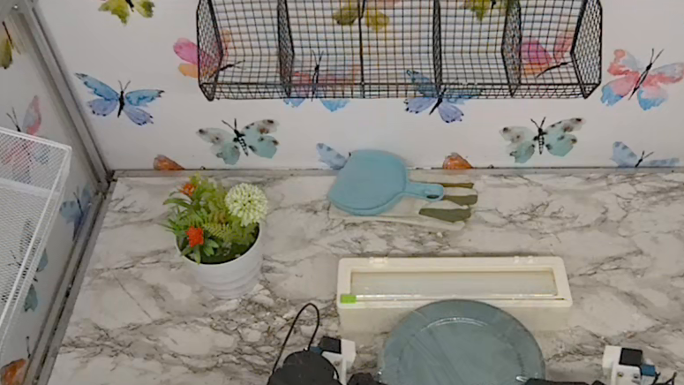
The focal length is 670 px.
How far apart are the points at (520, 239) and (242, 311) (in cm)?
47.9
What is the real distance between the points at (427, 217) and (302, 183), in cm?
24.8
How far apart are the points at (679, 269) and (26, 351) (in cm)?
105.9
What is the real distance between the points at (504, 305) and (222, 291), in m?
0.436
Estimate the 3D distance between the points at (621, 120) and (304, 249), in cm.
60.0
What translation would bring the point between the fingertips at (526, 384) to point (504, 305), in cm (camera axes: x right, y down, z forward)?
-1.1, -9.2, 10.0
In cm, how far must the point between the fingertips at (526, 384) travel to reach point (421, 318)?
17.1
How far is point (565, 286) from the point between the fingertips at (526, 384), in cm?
18.9
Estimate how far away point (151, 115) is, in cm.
117.5
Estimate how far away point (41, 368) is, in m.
1.041
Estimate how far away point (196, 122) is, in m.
1.193
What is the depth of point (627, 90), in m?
1.138
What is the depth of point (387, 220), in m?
1.155
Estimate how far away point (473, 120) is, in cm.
119.4
